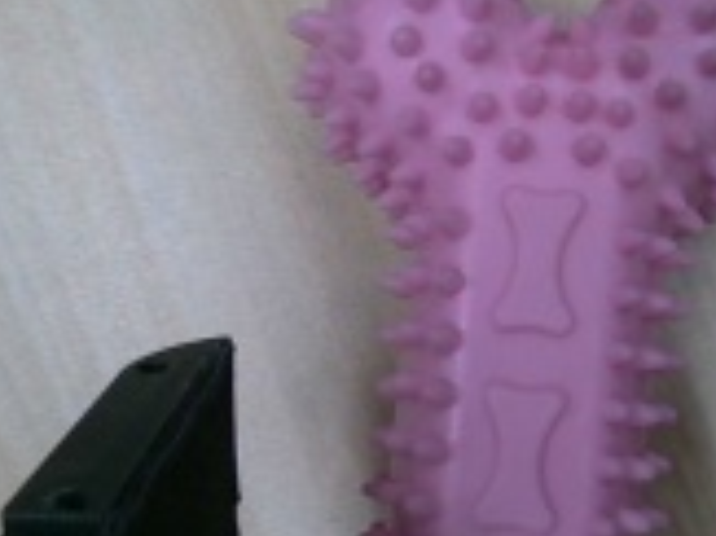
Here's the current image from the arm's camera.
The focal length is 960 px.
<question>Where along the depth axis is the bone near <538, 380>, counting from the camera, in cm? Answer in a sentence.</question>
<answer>The distance between the lens and the bone near <538, 380> is 9.8 cm.</answer>
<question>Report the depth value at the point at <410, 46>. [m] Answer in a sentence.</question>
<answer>From where the picture was taken, the point at <410, 46> is about 0.101 m away.</answer>
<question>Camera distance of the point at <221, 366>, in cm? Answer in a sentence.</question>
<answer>From where the picture was taken, the point at <221, 366> is about 9.4 cm away.</answer>
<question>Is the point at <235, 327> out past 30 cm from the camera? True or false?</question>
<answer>False.</answer>
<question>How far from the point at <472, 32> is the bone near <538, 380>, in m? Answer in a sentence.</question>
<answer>The distance from the bone near <538, 380> to the point at <472, 32> is 0.037 m.</answer>
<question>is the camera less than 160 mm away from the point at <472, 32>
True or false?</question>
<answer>True.</answer>
